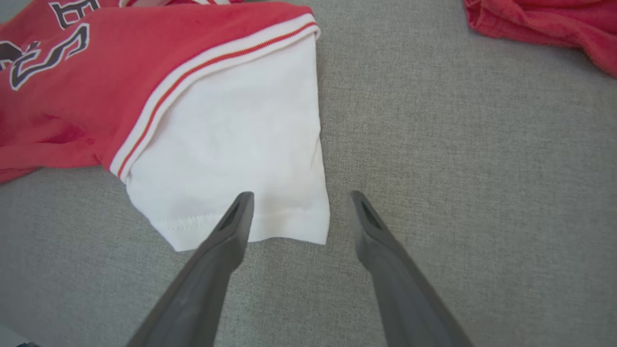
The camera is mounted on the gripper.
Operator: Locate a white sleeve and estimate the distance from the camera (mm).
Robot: <231, 145>, 135 millimeters
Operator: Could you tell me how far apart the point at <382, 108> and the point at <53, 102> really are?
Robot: It's about 215 millimeters.
